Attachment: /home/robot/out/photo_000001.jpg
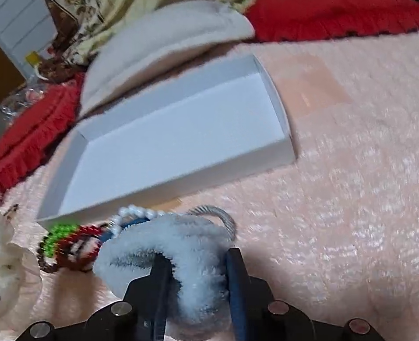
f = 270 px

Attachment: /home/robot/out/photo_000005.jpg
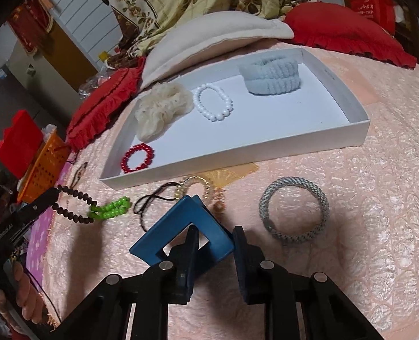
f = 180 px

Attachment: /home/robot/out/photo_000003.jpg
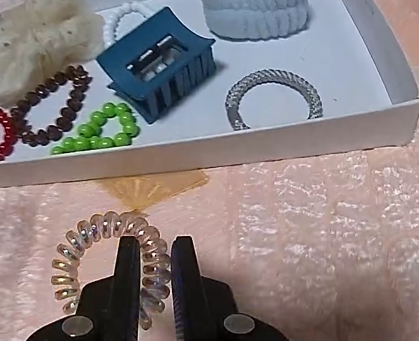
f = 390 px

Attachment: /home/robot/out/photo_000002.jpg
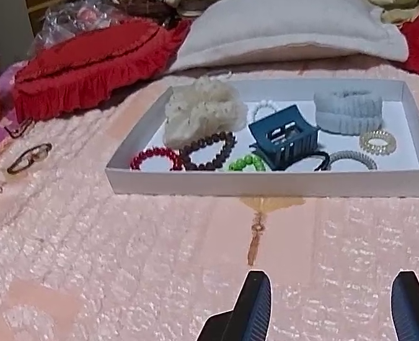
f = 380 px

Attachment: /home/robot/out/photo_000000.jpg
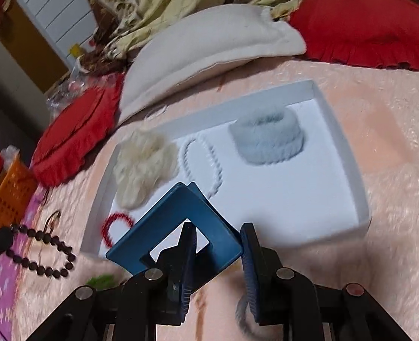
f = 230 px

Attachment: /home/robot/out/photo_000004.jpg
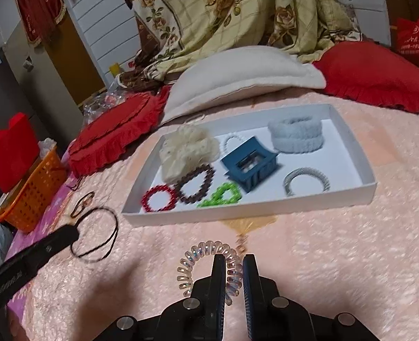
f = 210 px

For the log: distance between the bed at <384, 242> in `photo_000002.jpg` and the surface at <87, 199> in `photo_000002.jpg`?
31.9 centimetres
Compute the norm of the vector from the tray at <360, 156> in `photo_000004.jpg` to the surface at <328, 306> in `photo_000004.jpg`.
18.8 centimetres
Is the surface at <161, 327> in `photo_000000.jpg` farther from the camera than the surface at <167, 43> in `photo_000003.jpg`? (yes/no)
no
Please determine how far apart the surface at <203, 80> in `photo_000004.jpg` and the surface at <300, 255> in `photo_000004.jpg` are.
44.1 centimetres
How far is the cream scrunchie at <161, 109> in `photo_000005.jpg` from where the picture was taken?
25.3 centimetres
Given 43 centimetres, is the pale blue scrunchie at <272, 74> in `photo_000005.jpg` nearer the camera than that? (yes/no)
yes
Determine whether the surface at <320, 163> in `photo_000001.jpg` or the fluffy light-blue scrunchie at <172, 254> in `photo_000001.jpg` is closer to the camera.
the fluffy light-blue scrunchie at <172, 254> in `photo_000001.jpg`
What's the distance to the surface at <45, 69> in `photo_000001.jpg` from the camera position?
94.0 centimetres
